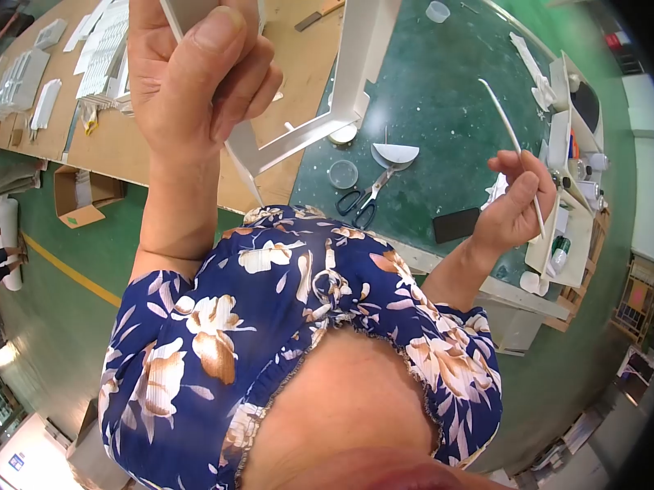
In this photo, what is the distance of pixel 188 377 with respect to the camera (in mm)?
128

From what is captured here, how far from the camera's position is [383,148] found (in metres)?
0.53

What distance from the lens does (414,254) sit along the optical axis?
2.040ft

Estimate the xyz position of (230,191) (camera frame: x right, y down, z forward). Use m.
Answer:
(-0.236, -0.132, 0.578)

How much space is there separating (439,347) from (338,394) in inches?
4.44

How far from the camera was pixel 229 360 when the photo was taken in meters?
0.14

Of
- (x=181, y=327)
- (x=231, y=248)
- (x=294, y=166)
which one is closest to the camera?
(x=181, y=327)

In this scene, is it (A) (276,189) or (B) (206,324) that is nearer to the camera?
(B) (206,324)

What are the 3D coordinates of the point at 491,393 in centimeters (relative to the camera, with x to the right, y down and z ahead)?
(16.0, 13.8, 16.8)

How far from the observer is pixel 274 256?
221mm

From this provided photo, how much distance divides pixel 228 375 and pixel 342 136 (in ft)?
1.71

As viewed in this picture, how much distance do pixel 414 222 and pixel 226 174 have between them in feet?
1.58

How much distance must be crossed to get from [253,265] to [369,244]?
0.13 meters

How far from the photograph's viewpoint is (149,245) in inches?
8.32

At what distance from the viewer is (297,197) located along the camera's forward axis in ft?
1.91

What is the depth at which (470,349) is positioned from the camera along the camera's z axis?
8.48 inches

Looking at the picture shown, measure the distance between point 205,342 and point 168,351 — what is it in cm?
2.9

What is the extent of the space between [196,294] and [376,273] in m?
0.17

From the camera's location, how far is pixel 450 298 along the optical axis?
31.4 centimetres

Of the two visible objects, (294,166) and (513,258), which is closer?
(294,166)

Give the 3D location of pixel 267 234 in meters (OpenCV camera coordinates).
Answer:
(-0.061, -0.011, 0.251)

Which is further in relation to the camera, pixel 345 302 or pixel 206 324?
pixel 345 302

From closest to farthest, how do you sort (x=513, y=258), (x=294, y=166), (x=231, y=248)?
1. (x=231, y=248)
2. (x=294, y=166)
3. (x=513, y=258)
